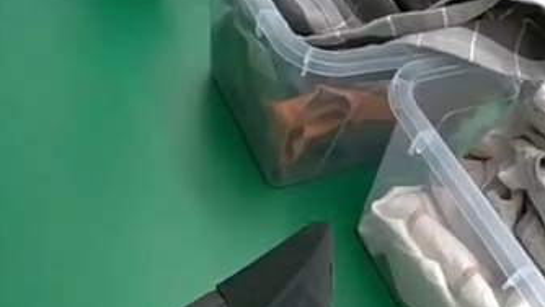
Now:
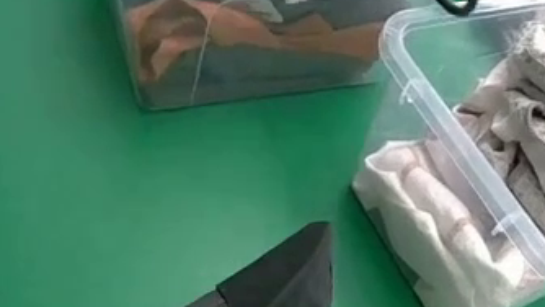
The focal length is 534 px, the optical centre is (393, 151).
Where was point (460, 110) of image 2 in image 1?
[466, 156]
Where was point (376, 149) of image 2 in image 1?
[382, 195]
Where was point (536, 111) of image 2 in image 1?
[543, 161]
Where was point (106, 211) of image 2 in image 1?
[112, 254]
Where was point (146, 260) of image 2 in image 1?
[150, 305]
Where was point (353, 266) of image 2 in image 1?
out of view
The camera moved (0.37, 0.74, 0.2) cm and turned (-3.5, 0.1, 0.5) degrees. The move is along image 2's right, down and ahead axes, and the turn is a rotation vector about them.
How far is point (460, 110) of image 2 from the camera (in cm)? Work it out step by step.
In image 1: (466, 156)
Lens distortion: small
Corrected for the turn = (466, 156) rotated by (3.5, -0.1, -0.5) degrees = (465, 123)
Disparity in y = 123 − 110 = 13 px
Pixels from centre = 123 − 151 = -28 px
Depth = (focal length × move down − pixels from centre × move ahead) ÷ disparity = (534 × 0.74 − (-28) × 0.2) ÷ 13 = (395.16 − (-5.6)) ÷ 13 = 400.76 ÷ 13 = 30.8 cm
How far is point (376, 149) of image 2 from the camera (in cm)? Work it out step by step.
In image 1: (382, 195)
Lens distortion: small
Corrected for the turn = (382, 195) rotated by (3.5, -0.1, -0.5) degrees = (381, 162)
Disparity in y = 162 − 149 = 13 px
Pixels from centre = 162 − 151 = 11 px
Depth = (focal length × move down − pixels from centre × move ahead) ÷ disparity = (534 × 0.74 − 11 × 0.2) ÷ 13 = (395.16 − 2.2) ÷ 13 = 392.96 ÷ 13 = 30.2 cm
